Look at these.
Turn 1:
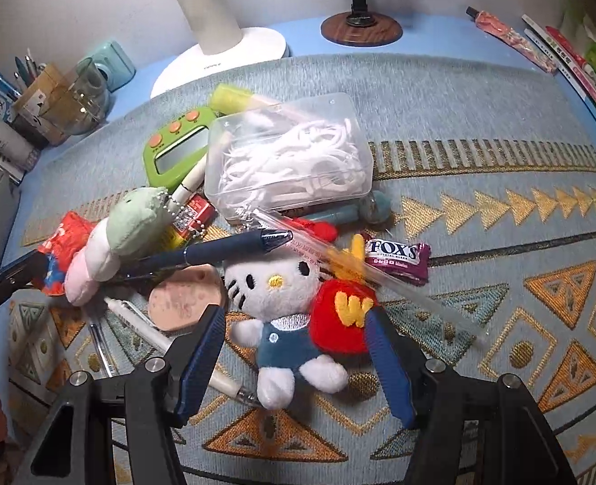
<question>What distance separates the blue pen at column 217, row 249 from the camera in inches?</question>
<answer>about 5.1 inches</answer>
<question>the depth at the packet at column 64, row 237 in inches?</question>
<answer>about 6.6 inches</answer>
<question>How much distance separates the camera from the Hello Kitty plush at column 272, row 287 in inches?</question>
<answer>about 4.8 inches</answer>
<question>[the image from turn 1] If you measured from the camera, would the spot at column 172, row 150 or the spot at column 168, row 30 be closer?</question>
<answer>the spot at column 172, row 150</answer>
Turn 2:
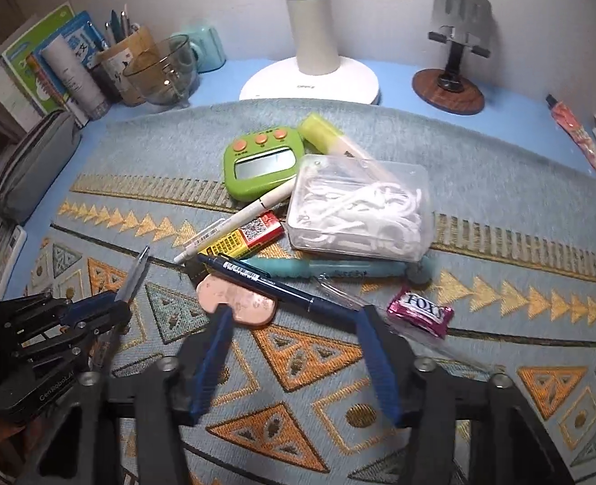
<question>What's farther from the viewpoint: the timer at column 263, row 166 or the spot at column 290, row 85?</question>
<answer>the spot at column 290, row 85</answer>
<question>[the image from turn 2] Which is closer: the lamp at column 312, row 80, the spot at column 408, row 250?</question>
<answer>the spot at column 408, row 250</answer>
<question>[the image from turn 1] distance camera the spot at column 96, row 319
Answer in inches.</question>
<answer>about 6.9 inches</answer>
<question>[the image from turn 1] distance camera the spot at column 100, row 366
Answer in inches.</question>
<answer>about 6.3 inches</answer>
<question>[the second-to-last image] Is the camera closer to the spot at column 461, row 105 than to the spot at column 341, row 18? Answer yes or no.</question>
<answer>yes</answer>
